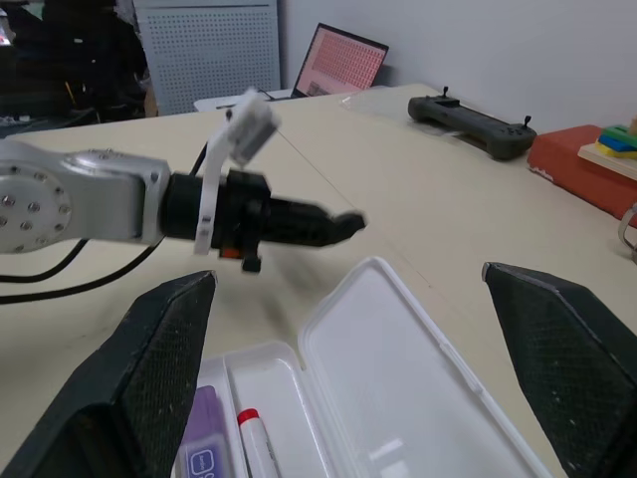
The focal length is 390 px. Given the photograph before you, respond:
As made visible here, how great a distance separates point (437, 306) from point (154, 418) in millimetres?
337

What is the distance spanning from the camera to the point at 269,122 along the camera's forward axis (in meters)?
0.249

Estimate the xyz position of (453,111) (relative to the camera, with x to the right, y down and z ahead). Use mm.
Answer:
(253, -232, 713)

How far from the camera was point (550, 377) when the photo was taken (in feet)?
0.244

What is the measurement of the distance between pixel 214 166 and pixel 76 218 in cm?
9.0

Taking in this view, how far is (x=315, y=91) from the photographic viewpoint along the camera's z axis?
1.156 metres

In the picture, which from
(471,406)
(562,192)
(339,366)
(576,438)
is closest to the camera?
(576,438)

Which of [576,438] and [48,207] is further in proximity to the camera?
[48,207]

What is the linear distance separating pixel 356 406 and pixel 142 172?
20.4cm

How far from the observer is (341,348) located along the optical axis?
0.271m

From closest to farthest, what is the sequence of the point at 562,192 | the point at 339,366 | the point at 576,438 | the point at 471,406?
1. the point at 576,438
2. the point at 471,406
3. the point at 339,366
4. the point at 562,192

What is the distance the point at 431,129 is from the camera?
2.392ft

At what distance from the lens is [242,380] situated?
298mm

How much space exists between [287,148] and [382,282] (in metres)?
0.432

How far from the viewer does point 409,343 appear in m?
0.228

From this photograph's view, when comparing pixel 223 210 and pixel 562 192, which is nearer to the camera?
pixel 223 210

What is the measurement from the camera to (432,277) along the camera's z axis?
402mm

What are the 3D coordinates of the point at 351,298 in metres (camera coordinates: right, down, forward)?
(0.026, 0.041, 0.274)

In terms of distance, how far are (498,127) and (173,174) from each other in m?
0.571

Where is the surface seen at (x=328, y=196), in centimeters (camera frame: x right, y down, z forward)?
(2.0, -5.5, 52.3)

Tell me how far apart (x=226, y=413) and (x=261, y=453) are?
3.9 cm

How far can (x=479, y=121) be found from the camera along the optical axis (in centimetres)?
67.1

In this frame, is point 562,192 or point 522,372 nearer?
point 522,372
